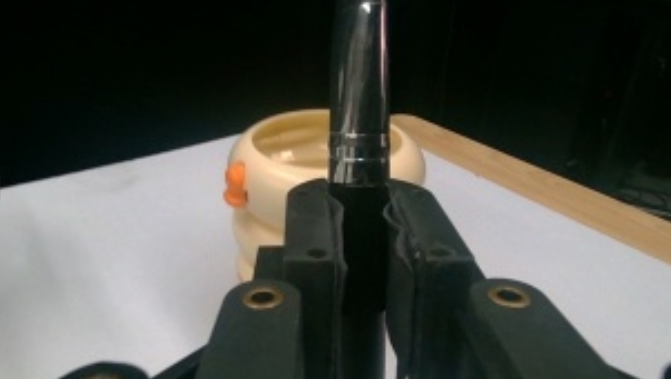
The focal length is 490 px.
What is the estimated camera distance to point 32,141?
0.78 m

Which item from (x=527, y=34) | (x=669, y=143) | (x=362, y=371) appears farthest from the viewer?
(x=669, y=143)

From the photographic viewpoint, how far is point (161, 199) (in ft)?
1.26

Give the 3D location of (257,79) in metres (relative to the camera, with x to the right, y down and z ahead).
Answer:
(-0.178, -0.250, 1.091)

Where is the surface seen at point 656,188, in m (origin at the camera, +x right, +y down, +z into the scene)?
(1.199, -0.004, 1.859)

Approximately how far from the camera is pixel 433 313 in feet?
0.25

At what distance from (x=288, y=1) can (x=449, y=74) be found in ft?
1.92

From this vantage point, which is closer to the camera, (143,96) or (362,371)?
(362,371)

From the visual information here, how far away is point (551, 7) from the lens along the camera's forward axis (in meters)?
1.30

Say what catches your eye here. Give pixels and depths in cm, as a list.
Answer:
- pen (357, 65): 9.8 cm

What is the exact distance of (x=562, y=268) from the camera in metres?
0.33

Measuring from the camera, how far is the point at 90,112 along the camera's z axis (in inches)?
32.97

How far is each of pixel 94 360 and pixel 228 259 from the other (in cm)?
10.3

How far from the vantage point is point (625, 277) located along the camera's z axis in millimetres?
321

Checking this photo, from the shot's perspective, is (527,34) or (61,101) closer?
(61,101)

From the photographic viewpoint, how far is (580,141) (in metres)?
1.46

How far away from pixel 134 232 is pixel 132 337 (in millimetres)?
105

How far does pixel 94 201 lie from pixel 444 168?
30.6 cm
